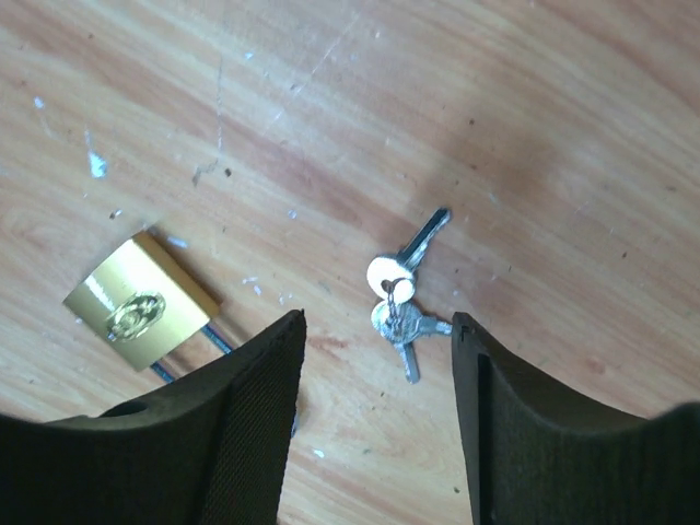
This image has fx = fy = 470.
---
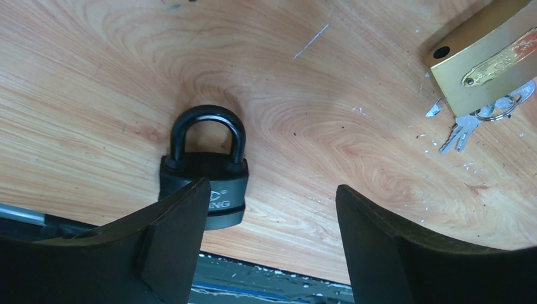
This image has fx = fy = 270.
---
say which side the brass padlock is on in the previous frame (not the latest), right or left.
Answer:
Left.
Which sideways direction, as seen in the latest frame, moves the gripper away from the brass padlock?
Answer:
Left.
